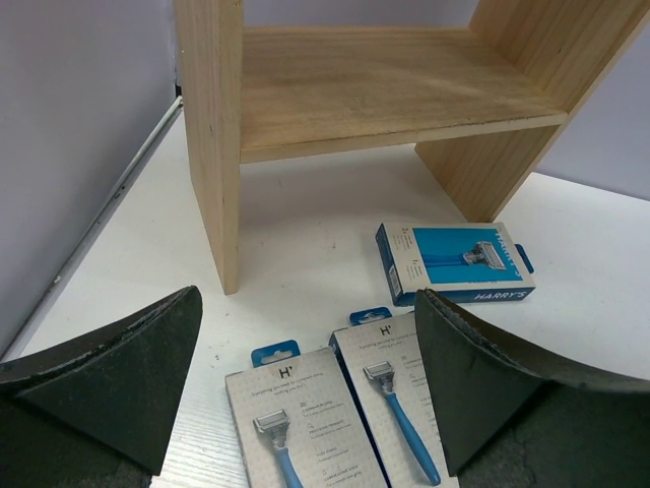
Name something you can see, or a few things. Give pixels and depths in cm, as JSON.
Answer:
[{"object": "grey packs", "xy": [306, 428], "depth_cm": 36.2}]

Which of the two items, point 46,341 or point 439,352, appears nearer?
point 439,352

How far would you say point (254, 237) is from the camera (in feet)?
1.73

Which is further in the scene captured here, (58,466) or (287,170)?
(287,170)

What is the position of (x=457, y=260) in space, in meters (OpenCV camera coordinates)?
(0.176, 0.016, 0.522)

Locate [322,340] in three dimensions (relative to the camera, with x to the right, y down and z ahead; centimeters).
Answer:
(-0.1, 10.4, 45.5)

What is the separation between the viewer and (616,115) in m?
0.63

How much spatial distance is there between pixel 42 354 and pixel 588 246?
733 mm

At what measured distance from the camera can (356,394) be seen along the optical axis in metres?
0.39

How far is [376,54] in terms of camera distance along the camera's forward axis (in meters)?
0.44

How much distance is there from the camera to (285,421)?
362 millimetres

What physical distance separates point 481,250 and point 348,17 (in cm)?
39.3

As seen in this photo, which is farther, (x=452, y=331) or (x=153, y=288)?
(x=153, y=288)

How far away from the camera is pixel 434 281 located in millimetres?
495

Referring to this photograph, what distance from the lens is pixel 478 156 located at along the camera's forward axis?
22.46 inches

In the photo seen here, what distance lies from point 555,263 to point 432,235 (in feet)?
0.69

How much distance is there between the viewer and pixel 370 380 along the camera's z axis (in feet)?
1.31

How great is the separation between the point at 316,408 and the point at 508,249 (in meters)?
0.35
